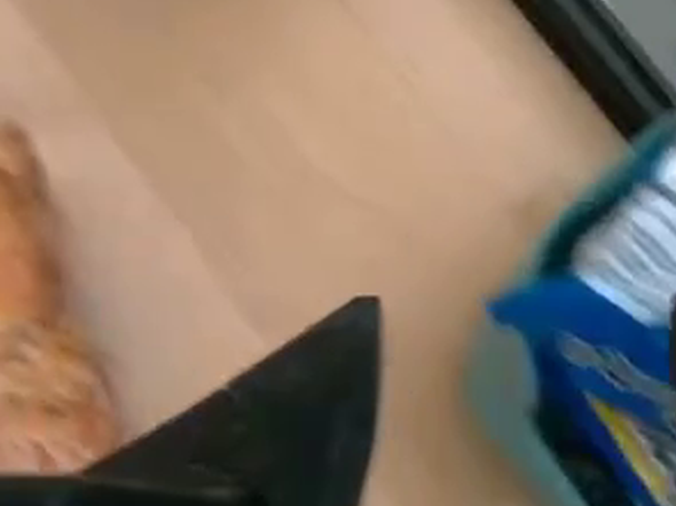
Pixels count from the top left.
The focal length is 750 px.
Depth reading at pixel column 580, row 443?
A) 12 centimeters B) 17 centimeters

B

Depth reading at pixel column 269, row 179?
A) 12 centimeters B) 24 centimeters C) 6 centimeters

B

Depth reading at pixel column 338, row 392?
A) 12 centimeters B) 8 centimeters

B

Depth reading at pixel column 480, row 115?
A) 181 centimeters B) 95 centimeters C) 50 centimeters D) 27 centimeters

D

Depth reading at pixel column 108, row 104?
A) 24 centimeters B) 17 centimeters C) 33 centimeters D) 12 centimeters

A

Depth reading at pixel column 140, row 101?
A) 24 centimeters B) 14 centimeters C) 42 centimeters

A

